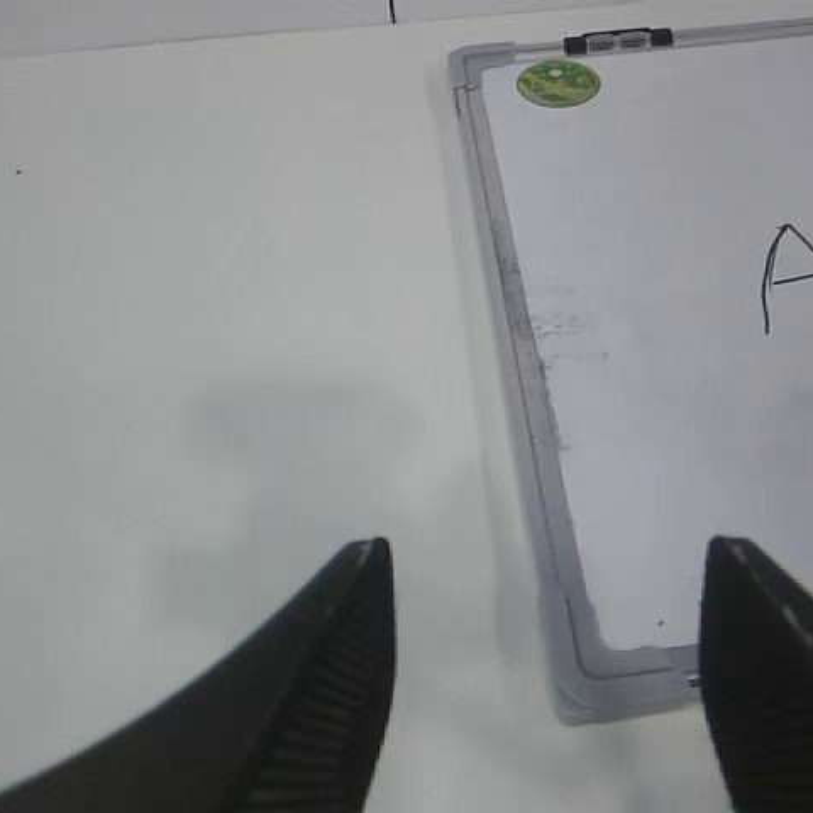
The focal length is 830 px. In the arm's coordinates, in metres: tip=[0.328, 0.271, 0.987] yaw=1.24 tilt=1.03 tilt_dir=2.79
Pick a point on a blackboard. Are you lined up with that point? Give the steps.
Blackboard: at (519, 363)
Going straight down, the gripper lands: below the picture
Gap right in the picture ≈ -0.005 m
Gap up in the picture ≈ 0.205 m
Picture right, in the arm's axes = (cos(yaw), sin(yaw)) = (cos(1.24), sin(1.24)) = (0.325, 0.946)
Picture up, in the arm's axes = (-sin(yaw), cos(yaw)) = (-0.946, 0.325)
Move = gap right × picture right + gap up × picture up = -0.005 × (0.325, 0.946) + 0.205 × (-0.946, 0.325) = (-0.196, 0.062) m
Goal = tip + move = (0.328, 0.271) + (-0.196, 0.062) = (0.132, 0.333) m
Length of the move = √((-0.196)² + 0.062²) = 0.206 m
Lined up (within 0.02 m)? 0.206 ≥ 0.02, so no
